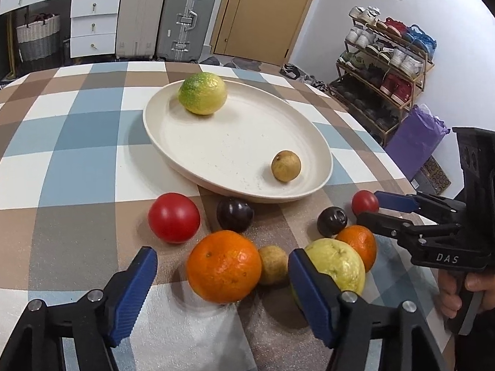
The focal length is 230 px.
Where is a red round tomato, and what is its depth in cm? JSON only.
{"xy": [174, 216], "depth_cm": 12.7}
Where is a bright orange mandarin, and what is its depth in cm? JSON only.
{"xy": [223, 266], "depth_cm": 10.5}
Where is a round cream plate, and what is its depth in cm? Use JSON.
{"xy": [225, 152], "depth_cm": 21.3}
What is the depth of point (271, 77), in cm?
42.5
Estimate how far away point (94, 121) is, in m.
0.204
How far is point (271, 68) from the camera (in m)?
2.030
